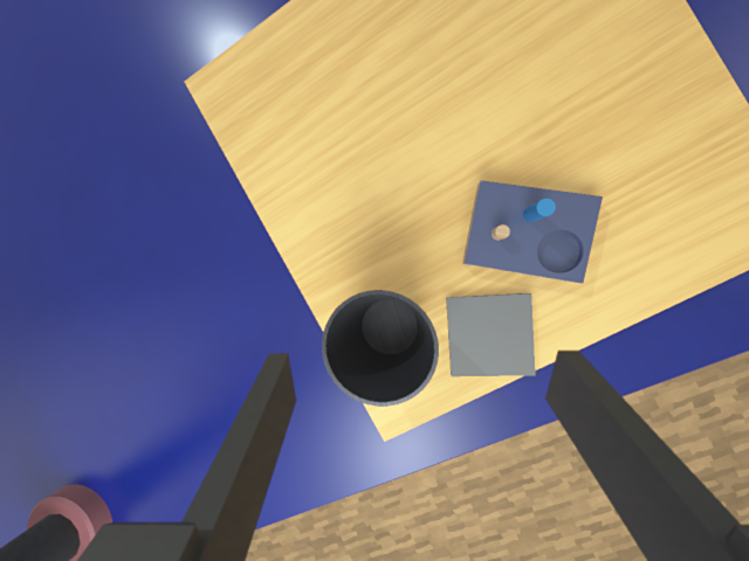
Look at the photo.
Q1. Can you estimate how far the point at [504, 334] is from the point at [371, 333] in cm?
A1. 12.1

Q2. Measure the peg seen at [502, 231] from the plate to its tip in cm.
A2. 1.4

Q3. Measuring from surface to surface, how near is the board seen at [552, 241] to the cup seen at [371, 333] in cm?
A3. 5.8

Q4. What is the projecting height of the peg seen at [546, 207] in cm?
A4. 3.2

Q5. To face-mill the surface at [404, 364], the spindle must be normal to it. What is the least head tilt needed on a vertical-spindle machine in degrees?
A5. 81

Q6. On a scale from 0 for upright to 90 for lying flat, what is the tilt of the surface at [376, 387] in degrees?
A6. 9

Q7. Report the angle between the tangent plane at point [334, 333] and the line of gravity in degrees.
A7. 10

